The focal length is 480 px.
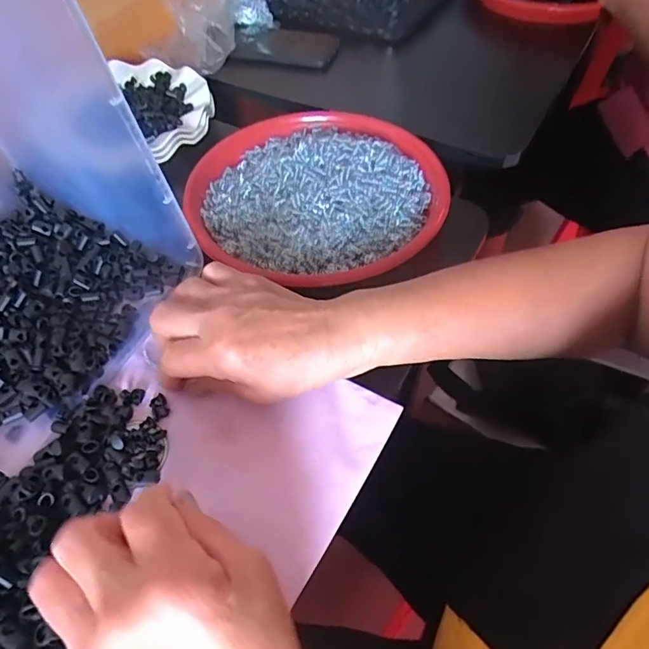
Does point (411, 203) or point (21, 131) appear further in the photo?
point (411, 203)

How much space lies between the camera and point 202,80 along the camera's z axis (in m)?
0.555

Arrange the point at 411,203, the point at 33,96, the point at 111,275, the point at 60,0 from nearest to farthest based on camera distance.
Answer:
the point at 60,0, the point at 33,96, the point at 111,275, the point at 411,203

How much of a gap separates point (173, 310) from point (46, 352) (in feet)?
0.368

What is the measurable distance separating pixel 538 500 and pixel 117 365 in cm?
44.9

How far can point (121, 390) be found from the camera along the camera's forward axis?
1.174 ft

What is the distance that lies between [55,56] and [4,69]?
52 mm

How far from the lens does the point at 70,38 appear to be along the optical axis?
29.1cm

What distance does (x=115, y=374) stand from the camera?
363mm

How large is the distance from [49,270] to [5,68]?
5.72 inches

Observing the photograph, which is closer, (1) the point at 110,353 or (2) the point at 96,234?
(1) the point at 110,353

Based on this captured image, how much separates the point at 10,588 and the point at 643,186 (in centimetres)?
84.1

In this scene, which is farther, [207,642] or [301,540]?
[301,540]

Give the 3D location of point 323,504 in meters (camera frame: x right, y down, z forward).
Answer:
(-0.001, 0.113, 0.303)

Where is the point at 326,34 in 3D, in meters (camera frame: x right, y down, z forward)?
(0.003, -0.403, 0.671)

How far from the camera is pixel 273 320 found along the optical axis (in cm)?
30.6

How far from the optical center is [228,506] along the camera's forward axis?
0.296 meters

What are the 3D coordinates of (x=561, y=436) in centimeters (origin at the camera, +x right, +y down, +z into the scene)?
(27.1, 12.8, 55.2)

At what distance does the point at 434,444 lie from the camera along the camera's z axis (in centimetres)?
56.9

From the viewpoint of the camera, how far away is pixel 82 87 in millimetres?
315

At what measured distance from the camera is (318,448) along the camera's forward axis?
0.322 meters

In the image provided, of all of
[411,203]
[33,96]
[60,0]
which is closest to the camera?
[60,0]

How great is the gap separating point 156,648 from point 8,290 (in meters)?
0.308
